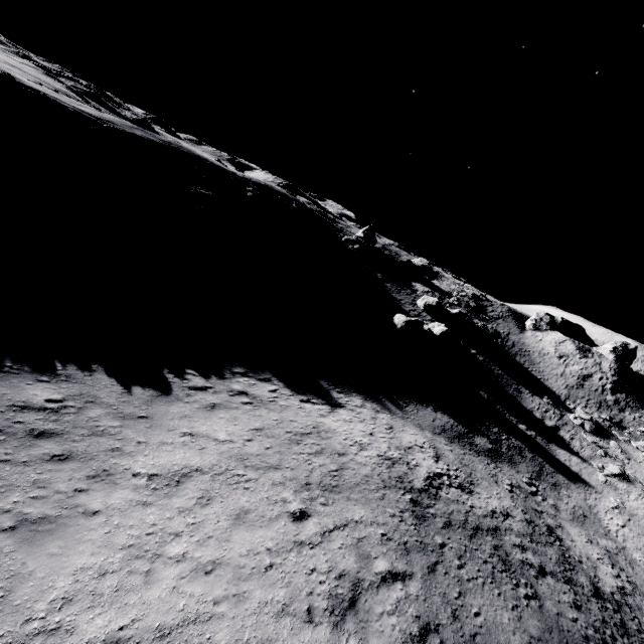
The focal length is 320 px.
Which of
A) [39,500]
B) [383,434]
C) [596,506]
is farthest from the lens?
[596,506]

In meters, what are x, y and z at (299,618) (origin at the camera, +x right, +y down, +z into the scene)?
(-0.57, 7.41, 8.05)

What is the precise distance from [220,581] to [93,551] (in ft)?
10.0

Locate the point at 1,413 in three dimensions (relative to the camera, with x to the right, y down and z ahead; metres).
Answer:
(-9.21, 2.62, 9.26)

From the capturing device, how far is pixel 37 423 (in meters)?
9.52

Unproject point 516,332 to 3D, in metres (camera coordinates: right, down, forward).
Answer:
(25.93, 1.41, 42.88)

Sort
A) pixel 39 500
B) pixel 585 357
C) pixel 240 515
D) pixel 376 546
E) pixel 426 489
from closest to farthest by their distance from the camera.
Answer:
pixel 39 500 → pixel 240 515 → pixel 376 546 → pixel 426 489 → pixel 585 357

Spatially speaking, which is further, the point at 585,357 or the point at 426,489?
the point at 585,357

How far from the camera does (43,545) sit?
7.19 meters

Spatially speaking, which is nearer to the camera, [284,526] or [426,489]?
[284,526]

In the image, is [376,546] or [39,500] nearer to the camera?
[39,500]

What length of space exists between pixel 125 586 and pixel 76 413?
222 inches

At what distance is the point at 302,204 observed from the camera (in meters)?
50.2

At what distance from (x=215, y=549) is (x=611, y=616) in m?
18.1

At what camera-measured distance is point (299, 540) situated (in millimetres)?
9945

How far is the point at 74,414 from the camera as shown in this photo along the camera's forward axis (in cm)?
1037

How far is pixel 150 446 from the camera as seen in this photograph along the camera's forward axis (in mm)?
10703

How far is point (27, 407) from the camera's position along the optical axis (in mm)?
9789

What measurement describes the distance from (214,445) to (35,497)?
5064 mm

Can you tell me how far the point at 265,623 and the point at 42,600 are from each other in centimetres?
468

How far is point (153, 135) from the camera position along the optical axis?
125ft

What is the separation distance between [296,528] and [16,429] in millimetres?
8660

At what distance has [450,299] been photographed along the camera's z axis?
1786 inches
